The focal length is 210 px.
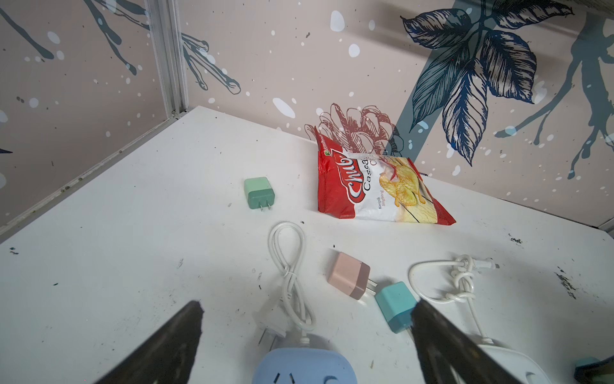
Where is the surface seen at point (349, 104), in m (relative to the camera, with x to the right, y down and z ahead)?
(0.106, -0.187, 0.520)

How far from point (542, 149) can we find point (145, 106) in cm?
92.9

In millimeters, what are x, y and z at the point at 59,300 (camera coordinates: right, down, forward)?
(-248, 106, 217)

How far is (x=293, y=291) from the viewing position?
276 millimetres

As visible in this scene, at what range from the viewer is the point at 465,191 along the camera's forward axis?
55.0 centimetres

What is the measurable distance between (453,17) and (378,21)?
0.135 m

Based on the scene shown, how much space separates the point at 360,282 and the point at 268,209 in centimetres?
17.6

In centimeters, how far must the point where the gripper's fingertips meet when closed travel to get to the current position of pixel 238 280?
20.4

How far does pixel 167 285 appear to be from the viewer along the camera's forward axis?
248 mm

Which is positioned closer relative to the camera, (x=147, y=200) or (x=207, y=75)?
(x=147, y=200)

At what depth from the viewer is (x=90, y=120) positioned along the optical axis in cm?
37.7

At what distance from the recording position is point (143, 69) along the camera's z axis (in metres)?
0.454

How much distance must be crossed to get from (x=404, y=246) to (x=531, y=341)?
194mm

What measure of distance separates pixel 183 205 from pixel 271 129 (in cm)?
29.3

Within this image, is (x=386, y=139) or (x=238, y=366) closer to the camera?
(x=238, y=366)

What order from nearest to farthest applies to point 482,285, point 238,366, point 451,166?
point 238,366
point 482,285
point 451,166

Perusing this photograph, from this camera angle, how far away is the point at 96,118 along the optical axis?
1.265ft

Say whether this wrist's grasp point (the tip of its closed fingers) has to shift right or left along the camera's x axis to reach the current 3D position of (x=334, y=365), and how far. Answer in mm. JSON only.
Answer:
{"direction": "right", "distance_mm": 28}

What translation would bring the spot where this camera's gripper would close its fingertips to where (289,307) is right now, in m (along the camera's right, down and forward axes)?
(-0.017, 0.073, 0.144)

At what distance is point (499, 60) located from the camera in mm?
432

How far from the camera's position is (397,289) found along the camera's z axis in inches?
11.17

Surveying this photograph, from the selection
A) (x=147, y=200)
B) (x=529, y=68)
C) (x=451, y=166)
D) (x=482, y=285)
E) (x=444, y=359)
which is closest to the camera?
(x=444, y=359)

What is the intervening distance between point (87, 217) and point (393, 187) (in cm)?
47.1

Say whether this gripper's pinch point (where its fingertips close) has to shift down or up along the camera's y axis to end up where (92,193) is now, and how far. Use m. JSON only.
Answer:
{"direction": "up", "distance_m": 0.042}

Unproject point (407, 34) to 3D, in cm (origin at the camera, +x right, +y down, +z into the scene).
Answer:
(20.3, -28.5, 43.0)

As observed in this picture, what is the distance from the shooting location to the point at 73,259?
245 mm

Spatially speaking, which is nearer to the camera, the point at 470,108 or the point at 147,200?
the point at 147,200
